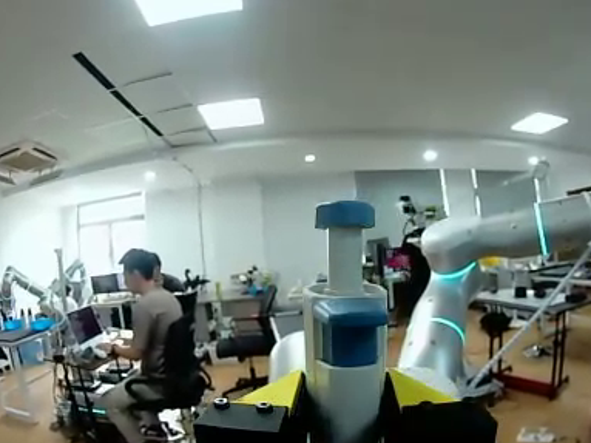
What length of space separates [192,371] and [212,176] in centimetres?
369.1

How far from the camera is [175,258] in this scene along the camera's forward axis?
515.2 cm

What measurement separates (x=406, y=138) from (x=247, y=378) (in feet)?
11.009

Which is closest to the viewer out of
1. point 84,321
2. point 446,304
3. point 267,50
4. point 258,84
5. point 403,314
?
point 446,304

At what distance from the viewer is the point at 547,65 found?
1969mm

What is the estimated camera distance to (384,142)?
4.104m

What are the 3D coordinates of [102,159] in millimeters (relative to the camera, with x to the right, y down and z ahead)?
(-2546, -846, 3714)

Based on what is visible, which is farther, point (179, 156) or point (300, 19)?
point (179, 156)

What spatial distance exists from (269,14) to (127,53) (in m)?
0.989

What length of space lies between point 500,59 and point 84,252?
262.58 inches

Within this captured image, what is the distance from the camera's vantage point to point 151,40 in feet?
5.788

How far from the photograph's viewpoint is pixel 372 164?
5.157m

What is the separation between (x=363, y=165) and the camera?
5203mm

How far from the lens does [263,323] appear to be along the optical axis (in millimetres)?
2635

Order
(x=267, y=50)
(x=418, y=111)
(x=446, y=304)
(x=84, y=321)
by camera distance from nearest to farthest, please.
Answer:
(x=446, y=304), (x=84, y=321), (x=267, y=50), (x=418, y=111)

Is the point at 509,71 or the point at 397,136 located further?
the point at 397,136

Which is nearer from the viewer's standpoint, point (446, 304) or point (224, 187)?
point (446, 304)

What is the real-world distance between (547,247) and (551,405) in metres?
2.033

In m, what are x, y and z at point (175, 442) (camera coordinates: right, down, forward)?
(-0.892, 1.466, 1.769)

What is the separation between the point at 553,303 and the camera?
1.640 metres

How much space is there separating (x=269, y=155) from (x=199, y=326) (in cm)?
235.4

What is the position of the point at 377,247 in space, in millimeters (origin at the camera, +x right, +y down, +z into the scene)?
(1343, 429, 5269)

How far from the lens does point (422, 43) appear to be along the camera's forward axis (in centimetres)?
204.1
